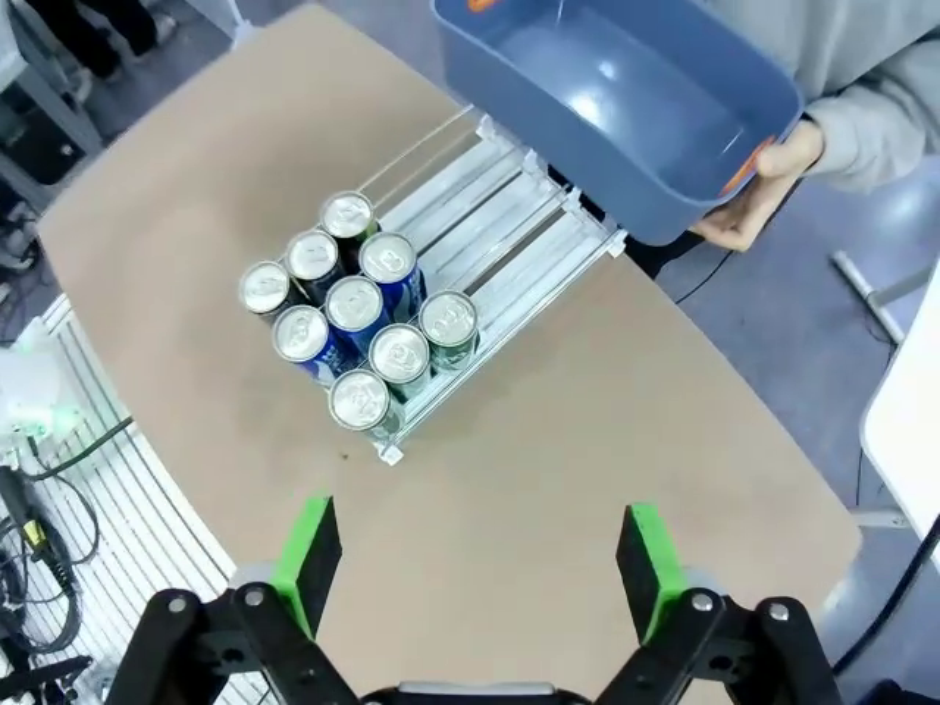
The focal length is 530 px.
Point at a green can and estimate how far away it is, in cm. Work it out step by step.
Location: (448, 322)
Edges: (423, 331), (478, 331)
Apparent size = 478 - 423 = 55 px
Physical size ≈ 4.7 cm
Distance from the camera = focal length · physical size / apparent size = 530 · 4.7 / 55 = 45.3 cm
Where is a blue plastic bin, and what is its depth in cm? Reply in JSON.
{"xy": [641, 96], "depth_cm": 42.8}
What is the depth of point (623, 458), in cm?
57.2
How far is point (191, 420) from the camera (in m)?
0.573
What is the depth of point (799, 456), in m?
0.577
